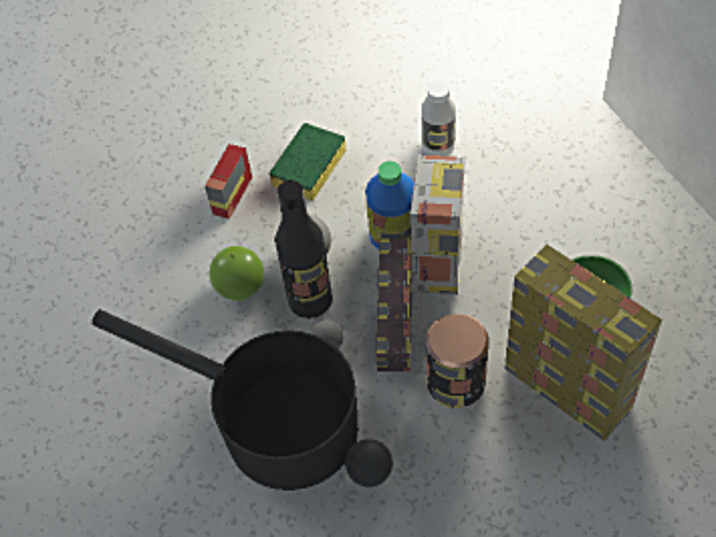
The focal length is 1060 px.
Q1. how far between the can at (x=456, y=360) and the bottle at (x=390, y=204)
(in feet) Format: JSON
A1. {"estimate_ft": 0.8}

Q2. What's the range from the camera to the bottle at (x=390, y=204), in feet? Format: JSON
A2. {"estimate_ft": 4.5}

Q3. In three-dimensional space, how far apart are the box at (x=577, y=340) and the surface at (x=25, y=112), in feet? Format: JSON
A3. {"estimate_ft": 3.1}

Q4. How far are the surface at (x=493, y=257) and the surface at (x=620, y=342) from each other, in feet? Format: JSON
A4. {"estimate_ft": 1.2}

Q5. Tell me if the box at (x=577, y=340) is farther away than the surface at (x=25, y=112). Format: JSON
A5. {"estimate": false}

